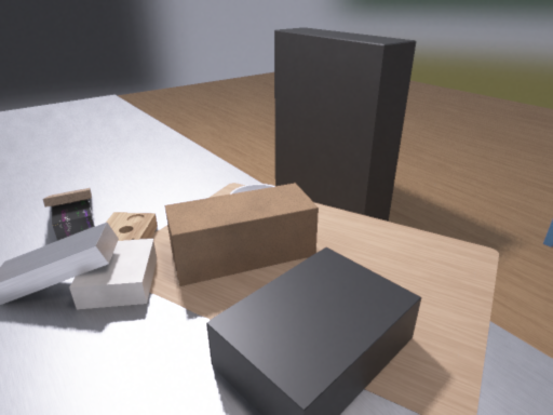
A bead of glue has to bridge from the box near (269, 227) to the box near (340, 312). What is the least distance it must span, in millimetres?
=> 69
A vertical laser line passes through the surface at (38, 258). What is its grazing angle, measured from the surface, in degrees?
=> 70
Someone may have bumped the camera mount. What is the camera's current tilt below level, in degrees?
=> 29
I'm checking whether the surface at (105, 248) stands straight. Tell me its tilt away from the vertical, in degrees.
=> 19
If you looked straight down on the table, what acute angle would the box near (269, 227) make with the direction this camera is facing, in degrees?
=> 70
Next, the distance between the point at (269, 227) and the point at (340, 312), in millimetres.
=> 194
